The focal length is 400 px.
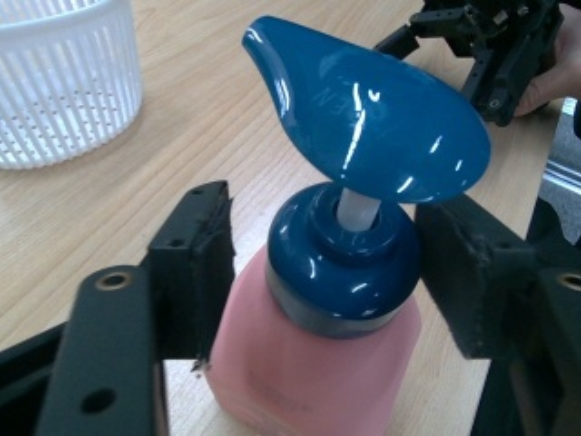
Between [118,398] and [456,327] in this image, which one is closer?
[118,398]

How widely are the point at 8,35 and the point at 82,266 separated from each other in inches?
4.74

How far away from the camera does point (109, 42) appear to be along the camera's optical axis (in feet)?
0.742

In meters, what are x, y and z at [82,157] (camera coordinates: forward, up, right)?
(0.269, 0.041, -0.141)

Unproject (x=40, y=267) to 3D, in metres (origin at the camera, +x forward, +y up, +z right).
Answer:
(0.221, -0.028, -0.139)

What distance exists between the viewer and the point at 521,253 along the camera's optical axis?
0.075 m

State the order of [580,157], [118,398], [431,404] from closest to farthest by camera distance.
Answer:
[118,398]
[431,404]
[580,157]

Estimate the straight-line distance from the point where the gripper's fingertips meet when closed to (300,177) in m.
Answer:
0.166

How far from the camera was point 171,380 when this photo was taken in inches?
7.58

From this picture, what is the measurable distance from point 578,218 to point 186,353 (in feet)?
4.341

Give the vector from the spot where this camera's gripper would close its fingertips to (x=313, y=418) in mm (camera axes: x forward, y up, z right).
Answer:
(8, -59, -5)

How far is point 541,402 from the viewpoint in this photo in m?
0.064

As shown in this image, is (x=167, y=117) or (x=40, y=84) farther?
(x=167, y=117)

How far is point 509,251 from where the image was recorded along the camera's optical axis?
0.246 feet

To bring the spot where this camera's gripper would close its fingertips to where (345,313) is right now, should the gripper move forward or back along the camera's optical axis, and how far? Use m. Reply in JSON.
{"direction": "back", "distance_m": 0.024}

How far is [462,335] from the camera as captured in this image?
0.086 metres

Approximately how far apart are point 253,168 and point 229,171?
17mm

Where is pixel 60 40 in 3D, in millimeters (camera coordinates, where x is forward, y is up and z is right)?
(203, 91, -118)

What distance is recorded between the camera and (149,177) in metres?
0.264

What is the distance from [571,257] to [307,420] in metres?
0.274

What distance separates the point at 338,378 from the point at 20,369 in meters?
0.080

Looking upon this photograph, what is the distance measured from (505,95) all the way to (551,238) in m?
0.137

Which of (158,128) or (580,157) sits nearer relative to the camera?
(158,128)

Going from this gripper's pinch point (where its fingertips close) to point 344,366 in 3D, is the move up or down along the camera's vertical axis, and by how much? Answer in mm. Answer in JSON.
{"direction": "down", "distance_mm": 42}

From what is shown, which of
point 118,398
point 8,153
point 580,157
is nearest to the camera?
point 118,398

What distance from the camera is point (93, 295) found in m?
0.069

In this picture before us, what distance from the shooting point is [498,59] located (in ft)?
0.843
